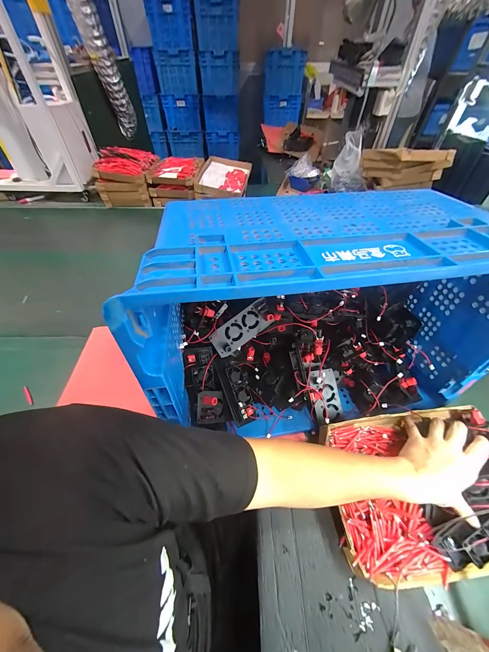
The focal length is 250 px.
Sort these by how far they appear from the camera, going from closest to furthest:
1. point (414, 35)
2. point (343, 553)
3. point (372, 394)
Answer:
point (343, 553) → point (372, 394) → point (414, 35)

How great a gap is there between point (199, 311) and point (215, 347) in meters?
0.08

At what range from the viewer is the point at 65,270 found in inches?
42.87

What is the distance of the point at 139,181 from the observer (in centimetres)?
116.6

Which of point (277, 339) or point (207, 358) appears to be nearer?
point (207, 358)

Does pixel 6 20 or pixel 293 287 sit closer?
pixel 293 287

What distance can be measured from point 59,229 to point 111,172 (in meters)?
0.41

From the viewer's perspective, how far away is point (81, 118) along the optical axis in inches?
48.08

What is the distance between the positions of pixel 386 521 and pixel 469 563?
0.428 ft

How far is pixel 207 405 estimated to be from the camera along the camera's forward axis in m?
0.45

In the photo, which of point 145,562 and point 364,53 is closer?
point 145,562

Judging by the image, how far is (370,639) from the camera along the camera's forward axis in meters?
0.35

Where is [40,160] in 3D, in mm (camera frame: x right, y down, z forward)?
(-1003, -815, 1210)

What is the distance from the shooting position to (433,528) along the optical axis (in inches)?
15.51

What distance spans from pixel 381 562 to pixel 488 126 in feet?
8.22

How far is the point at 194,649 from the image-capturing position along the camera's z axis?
355 millimetres

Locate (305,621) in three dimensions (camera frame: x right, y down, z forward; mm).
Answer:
(90, 433, 358)

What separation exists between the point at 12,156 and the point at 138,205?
63.9cm

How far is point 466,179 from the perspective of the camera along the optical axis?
1.20 m

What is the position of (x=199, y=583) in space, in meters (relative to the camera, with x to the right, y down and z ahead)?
(-0.075, 0.431, 0.408)

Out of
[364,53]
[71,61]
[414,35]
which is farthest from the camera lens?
[71,61]

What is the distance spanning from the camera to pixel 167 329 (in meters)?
0.36

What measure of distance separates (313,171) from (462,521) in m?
1.44
